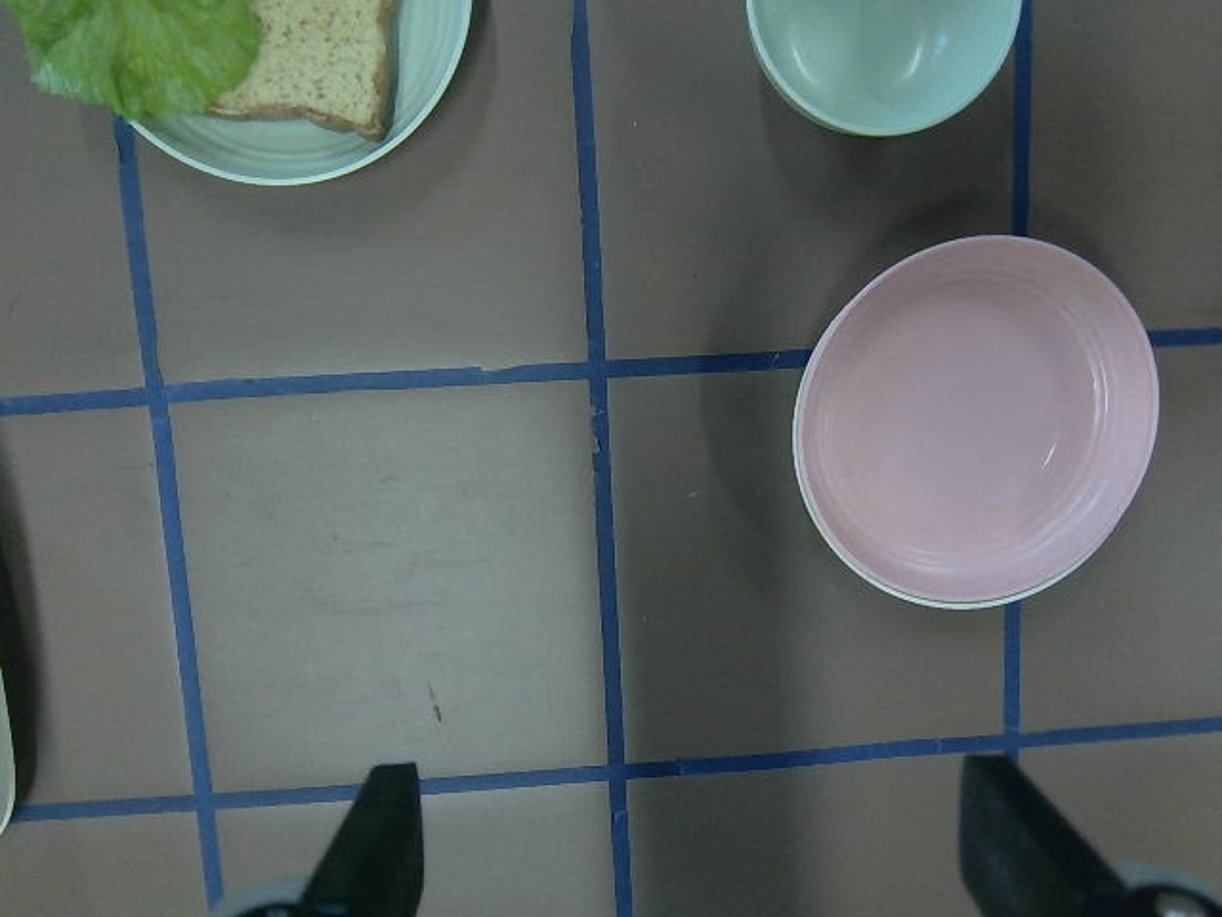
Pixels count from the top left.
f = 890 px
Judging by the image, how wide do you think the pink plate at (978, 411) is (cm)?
20.4 cm
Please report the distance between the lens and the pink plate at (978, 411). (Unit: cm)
50.9 cm
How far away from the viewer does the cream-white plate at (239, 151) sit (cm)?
46.4 cm
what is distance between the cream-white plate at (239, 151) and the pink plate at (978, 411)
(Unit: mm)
430 mm
